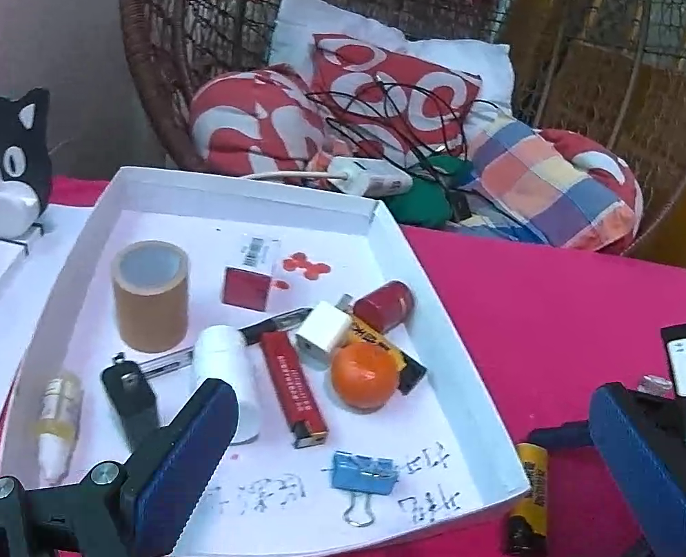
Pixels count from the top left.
### Depth reading at pixel 292,432?
22.3 centimeters

### Depth reading at pixel 362,551?
17.6 centimeters

### Depth reading at pixel 466,447?
23.2 centimeters

### Depth reading at pixel 509,276?
42.6 centimeters

### Depth reading at pixel 414,302?
31.2 centimeters

